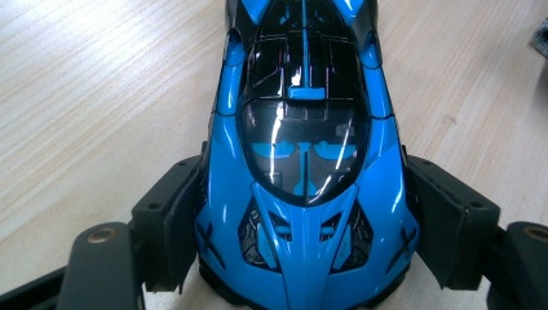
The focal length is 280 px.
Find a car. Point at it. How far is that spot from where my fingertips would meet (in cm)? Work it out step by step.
Where the fingertips would meet: pixel (298, 173), depth ≈ 11.4 cm
Car: pixel (306, 229), depth ≈ 7.2 cm
Forward = object depth − fingertip depth = 7.2 − 11.4 = -4.2 cm
Right of the fingertips ≈ -0.1 cm
Down from the fingertips ≈ 1.2 cm
Straight-line distance = √(forward² + right² + down²) = √((-4.2)² + (-0.1)² + 1.2²) = 4.4 cm
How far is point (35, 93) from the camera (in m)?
0.132
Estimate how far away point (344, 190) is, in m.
0.075
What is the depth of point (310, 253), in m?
0.071
